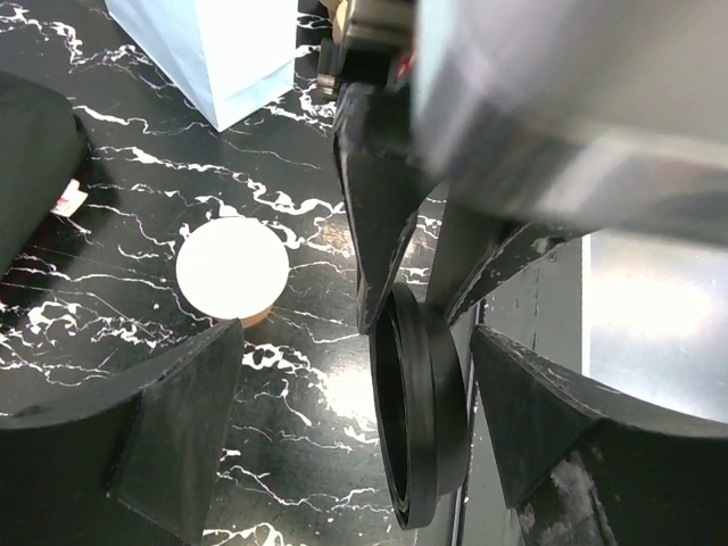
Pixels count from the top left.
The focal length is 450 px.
> What depth would a depth sensor at the camera report for the point at (167,49)?
A: 21 centimetres
B: 31 centimetres
C: 46 centimetres
C: 46 centimetres
> Quick one: depth of the point at (204,394)?
A: 6 centimetres
B: 11 centimetres
C: 3 centimetres
D: 22 centimetres
B: 11 centimetres
> how far is the point at (593,296) from the point at (115,201) in real life
A: 54 centimetres
B: 28 centimetres
A: 54 centimetres
> What distance separates the point at (220,393) from the camera?
A: 108 centimetres
B: 25 centimetres
C: 12 centimetres
D: 52 centimetres
C: 12 centimetres
> How far does the point at (137,93) lie from the point of view of this shot?
A: 77 centimetres
B: 50 centimetres
B: 50 centimetres
